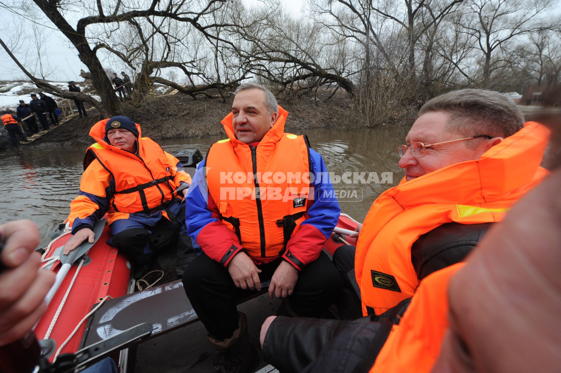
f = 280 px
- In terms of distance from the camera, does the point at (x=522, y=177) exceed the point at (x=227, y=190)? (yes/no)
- no
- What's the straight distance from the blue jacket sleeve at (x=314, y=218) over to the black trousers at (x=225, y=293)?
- 0.49 meters
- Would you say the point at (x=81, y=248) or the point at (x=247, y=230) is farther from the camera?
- the point at (x=81, y=248)
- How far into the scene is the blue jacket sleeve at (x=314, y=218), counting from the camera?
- 1.24 meters
